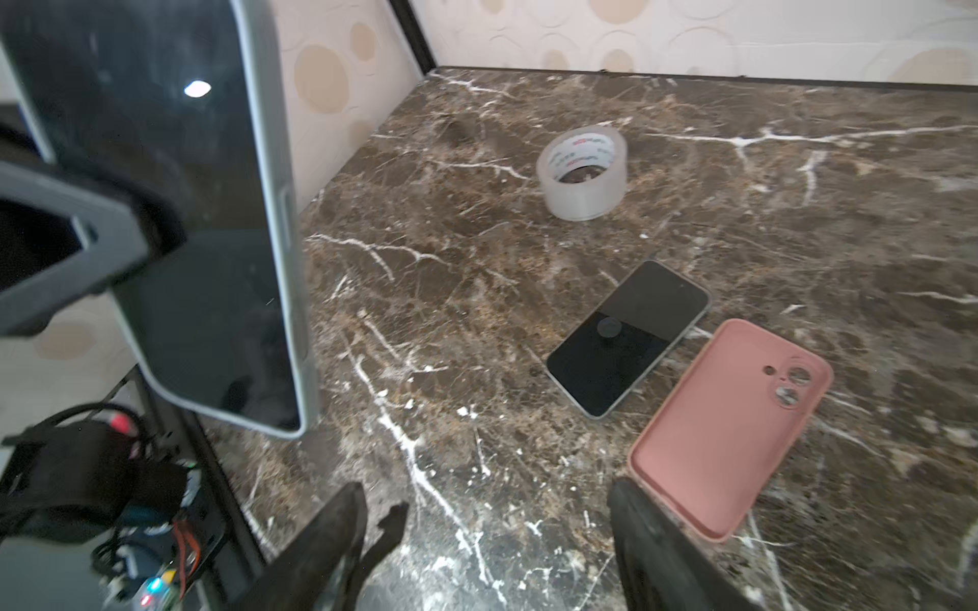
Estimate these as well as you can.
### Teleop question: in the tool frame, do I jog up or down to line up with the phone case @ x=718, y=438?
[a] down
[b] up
a

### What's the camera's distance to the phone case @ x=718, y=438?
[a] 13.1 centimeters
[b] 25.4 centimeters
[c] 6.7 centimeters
b

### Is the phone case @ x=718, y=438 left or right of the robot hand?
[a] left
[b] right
b

